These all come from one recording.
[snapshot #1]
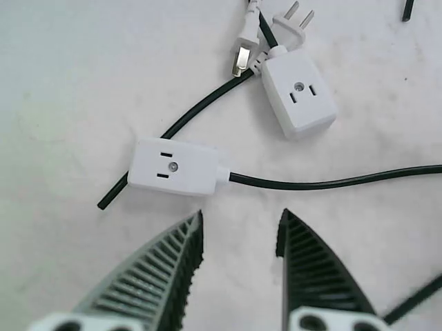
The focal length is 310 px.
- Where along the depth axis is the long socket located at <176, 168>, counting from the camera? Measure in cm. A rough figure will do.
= 16
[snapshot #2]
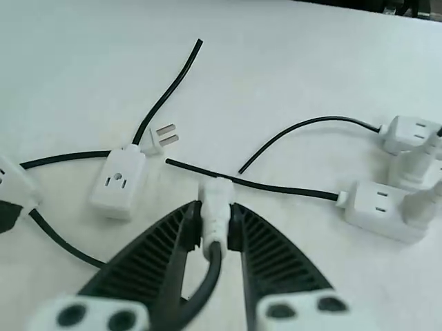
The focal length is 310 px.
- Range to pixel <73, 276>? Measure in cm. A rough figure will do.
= 21
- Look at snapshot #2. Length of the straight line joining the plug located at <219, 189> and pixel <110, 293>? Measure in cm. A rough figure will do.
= 6
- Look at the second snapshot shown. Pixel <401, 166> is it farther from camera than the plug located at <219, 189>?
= Yes.
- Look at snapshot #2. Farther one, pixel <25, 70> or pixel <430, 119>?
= pixel <25, 70>
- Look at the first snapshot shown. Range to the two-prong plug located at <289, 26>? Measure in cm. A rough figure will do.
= 18
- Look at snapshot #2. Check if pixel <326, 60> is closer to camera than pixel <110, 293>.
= No.
